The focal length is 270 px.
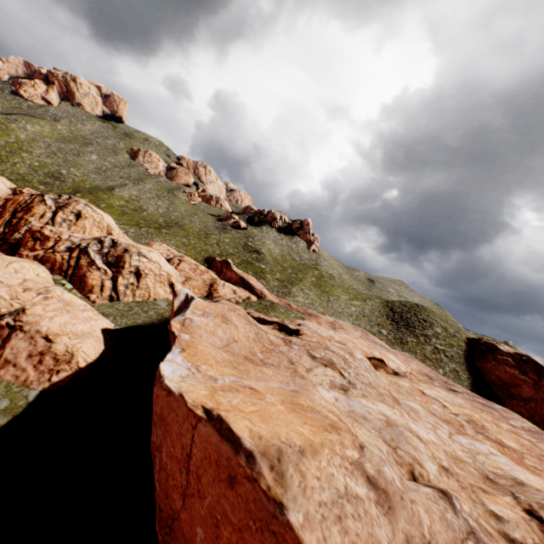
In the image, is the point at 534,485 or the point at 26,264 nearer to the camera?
the point at 534,485

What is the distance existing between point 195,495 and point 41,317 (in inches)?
821

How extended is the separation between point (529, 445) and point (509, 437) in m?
1.31

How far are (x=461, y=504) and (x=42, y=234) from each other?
45800mm

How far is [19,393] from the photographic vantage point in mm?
18453

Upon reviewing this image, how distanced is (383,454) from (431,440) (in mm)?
7874

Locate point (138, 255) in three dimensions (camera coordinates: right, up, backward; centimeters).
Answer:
(-1736, 215, -3528)

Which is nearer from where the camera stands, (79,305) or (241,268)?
(79,305)

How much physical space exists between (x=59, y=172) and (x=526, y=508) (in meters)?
92.6

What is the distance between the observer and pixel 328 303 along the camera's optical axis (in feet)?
170

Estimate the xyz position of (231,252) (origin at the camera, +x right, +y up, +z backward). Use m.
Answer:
(-9.19, 4.55, -61.94)

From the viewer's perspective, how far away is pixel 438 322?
51344mm

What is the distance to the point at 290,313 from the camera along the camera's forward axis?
4156cm

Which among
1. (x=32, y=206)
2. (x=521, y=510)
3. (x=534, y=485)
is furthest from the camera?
(x=32, y=206)

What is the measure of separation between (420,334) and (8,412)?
51.8 m

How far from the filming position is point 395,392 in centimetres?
2531

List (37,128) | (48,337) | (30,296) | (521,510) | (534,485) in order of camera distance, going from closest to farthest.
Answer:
(521,510) < (534,485) < (48,337) < (30,296) < (37,128)

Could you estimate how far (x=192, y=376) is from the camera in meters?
14.8

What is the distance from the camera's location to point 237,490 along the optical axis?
28.3ft

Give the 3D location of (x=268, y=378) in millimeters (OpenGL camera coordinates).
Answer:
(-249, -6943, -17703)

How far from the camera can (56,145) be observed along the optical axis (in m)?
76.6

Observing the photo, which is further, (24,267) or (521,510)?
(24,267)

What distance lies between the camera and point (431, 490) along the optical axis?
1259 centimetres
